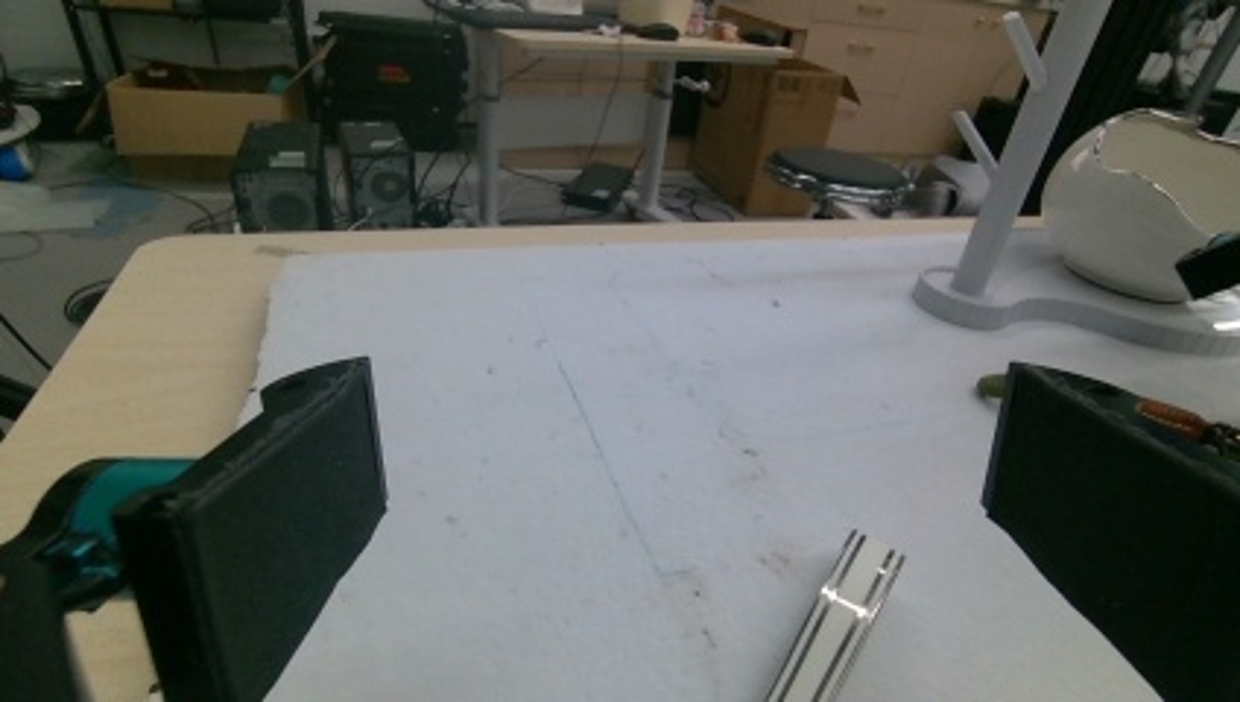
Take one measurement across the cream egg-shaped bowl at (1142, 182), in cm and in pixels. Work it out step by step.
Real size ≈ 13.1 cm
Opposite edges: (1099, 285), (1189, 117)
Apparent size = √((1189 - 1099)² + (285 - 117)²) = 191 px
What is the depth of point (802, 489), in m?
0.25
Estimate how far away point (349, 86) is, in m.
2.42
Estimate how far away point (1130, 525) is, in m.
0.07
